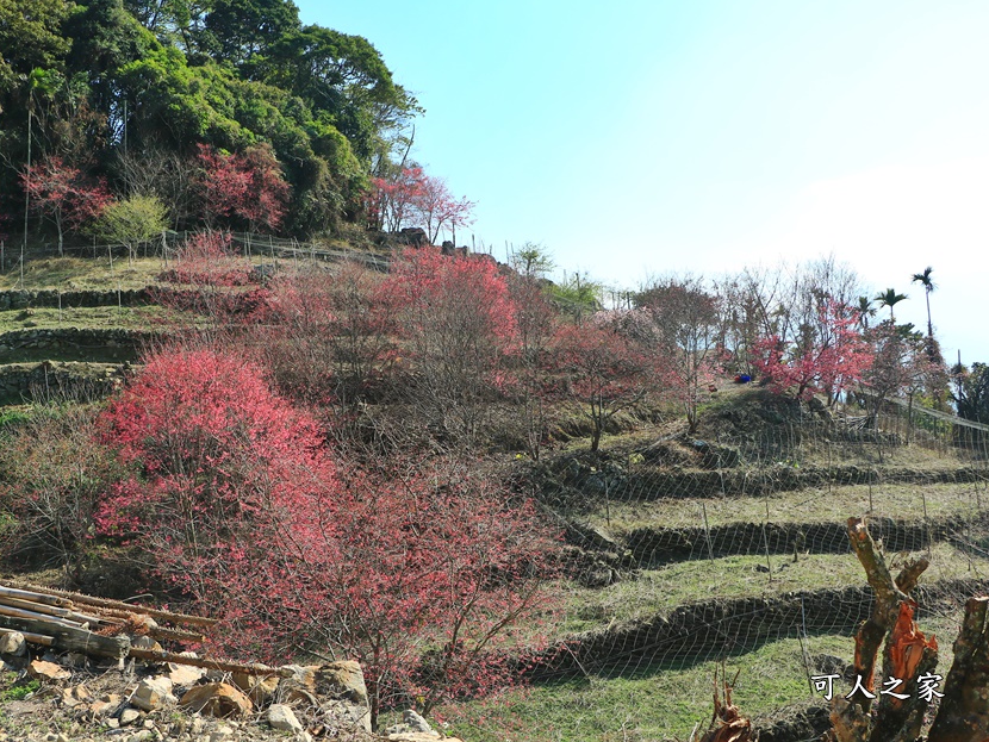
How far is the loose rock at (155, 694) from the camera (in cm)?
478.9
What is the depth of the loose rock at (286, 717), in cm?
469.1
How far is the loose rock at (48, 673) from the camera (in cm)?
516.8
